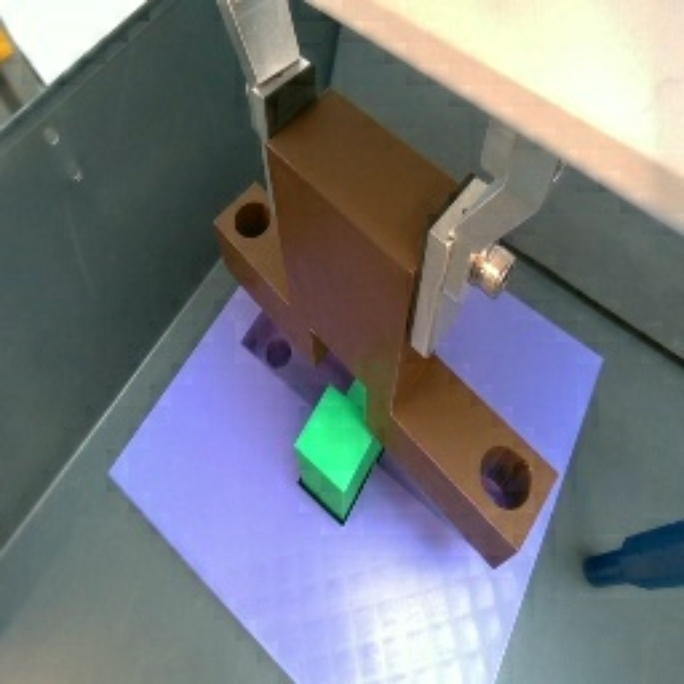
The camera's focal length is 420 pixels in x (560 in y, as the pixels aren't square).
camera depth of the board at 241,508 (m) = 0.243
the green U-shaped block at 337,442 observed depth (m) = 0.201
pixel 578,247 z-depth (m) = 0.344
deeper of pixel 351,268 and pixel 559,460 = pixel 559,460
the green U-shaped block at 337,442 ↔ the board at 241,508 distance (m) = 0.079
